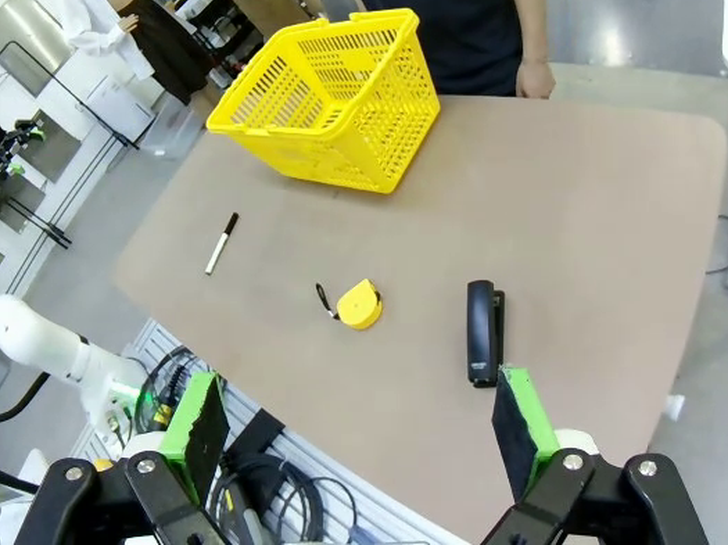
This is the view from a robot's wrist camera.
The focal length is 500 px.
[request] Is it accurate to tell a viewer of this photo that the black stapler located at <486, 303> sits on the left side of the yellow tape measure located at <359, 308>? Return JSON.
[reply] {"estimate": "no"}
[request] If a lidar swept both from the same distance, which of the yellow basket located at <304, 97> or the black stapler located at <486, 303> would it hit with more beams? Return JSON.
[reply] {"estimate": "the yellow basket"}
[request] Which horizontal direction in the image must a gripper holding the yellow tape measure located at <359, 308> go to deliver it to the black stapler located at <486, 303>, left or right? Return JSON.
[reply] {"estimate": "right"}
